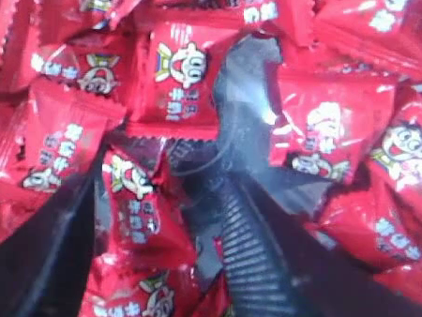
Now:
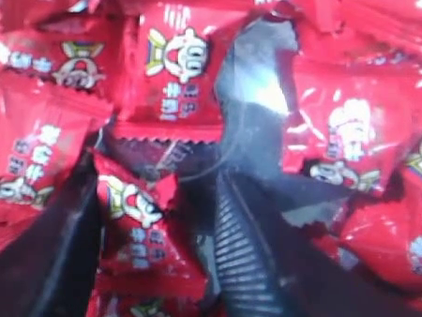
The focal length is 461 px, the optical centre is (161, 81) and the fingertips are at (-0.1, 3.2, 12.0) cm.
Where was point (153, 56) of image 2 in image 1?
[161, 66]
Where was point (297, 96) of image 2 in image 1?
[281, 100]
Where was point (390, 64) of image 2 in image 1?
[355, 73]
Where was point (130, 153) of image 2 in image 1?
[140, 149]
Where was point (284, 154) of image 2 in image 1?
[271, 150]
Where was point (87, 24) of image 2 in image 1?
[107, 40]
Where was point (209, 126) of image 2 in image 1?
[207, 126]
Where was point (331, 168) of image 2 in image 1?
[309, 159]
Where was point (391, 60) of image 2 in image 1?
[356, 69]
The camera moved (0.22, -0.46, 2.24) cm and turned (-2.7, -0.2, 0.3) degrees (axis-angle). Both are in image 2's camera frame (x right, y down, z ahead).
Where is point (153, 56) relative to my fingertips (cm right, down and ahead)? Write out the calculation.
Match in image 1: (161, 66)
Lens distortion: small
With the camera's turn undone = (161, 66) rotated by (2.7, 0.2, -0.3) degrees = (162, 44)
Parallax in y = 44 - 56 = -12 px
Pixels from centre = 44 - 81 = -37 px
Depth = (focal length * move down - pixels from centre * move ahead) / parallax = (461 * (-0.46) - (-37) * 2.24) / (-12) = (-212.06 - (-82.88)) / (-12) = -129.18 / (-12) = 10.8 cm
Right of the camera = (x - centre x) * depth / focal length = (153 - 161) * 10.8 / 461 = -0.2 cm
Down from the camera = (y - centre y) * depth / focal length = (56 - 81) * 10.8 / 461 = -0.6 cm
Offset = (right, down, depth) - fingertips = (-0.2, -0.6, 10.8) - (-0.1, 3.2, 12.0) = (-0.1, -3.8, -1.2) cm
Between the fingers? no
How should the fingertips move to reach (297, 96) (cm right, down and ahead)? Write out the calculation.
Match in image 1: (281, 100)
Lens distortion: small
With the camera's turn undone = (281, 100) rotated by (2.7, 0.2, -0.3) degrees = (283, 78)
Parallax in y = 78 - 96 = -18 px
Pixels from centre = 78 - 81 = -3 px
Depth = (focal length * move down - pixels from centre * move ahead) / parallax = (461 * (-0.46) - (-3) * 2.24) / (-18) = (-212.06 - (-6.72)) / (-18) = -205.34 / (-18) = 11.4 cm
Right of the camera = (x - centre x) * depth / focal length = (297 - 161) * 11.4 / 461 = 3.4 cm
Down from the camera = (y - centre y) * depth / focal length = (96 - 81) * 11.4 / 461 = 0.4 cm
Offset = (right, down, depth) - fingertips = (3.4, 0.4, 11.4) - (-0.1, 3.2, 12.0) = (3.5, -2.8, -0.6) cm
Between the fingers? no
